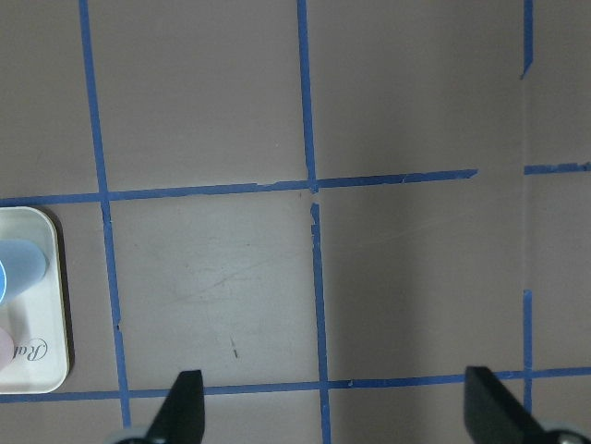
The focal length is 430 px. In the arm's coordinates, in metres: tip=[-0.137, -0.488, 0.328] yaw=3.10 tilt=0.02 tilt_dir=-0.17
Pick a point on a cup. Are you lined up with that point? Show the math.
Cup: pixel (23, 264)
Spot straight below the gripper: (315, 243)
Offset right in the picture ~ -0.323 m
Offset up in the picture ~ -0.015 m
Picture right, in the arm's axes = (cos(yaw), sin(yaw)) = (cos(3.10), sin(3.10)) = (-0.999, 0.042)
Picture up, in the arm's axes = (-sin(yaw), cos(yaw)) = (-0.042, -0.999)
Move = offset right * picture right + offset up * picture up = -0.323 * (-0.999, 0.042) + (-0.015) * (-0.042, -0.999) = (0.323, 0.001) m
New position = tip + move = (-0.137, -0.488) + (0.323, 0.001) = (0.186, -0.487) m
Length of the move = sqrt(0.323**2 + 0.001**2) = 0.323 m
Lined up (within 0.02 m)? 0.323 >= 0.02, so no
